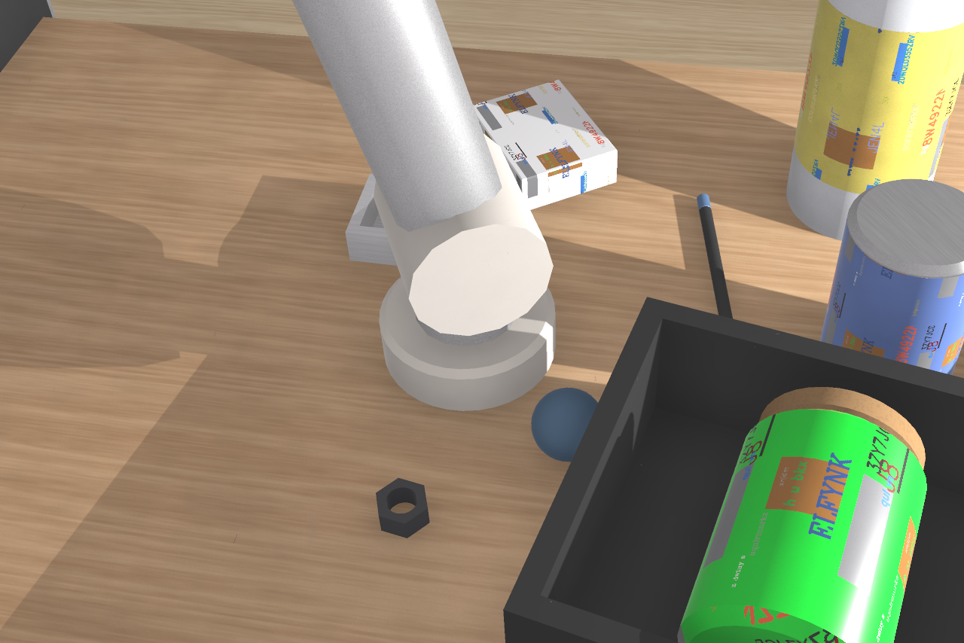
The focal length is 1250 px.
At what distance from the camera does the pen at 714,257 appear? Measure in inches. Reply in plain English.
I'd say 30.3in.

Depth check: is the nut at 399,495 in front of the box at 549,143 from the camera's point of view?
yep

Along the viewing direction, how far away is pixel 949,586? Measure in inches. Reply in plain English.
I'd say 24.0in.

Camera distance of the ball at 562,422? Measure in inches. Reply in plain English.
Its depth is about 25.6in.

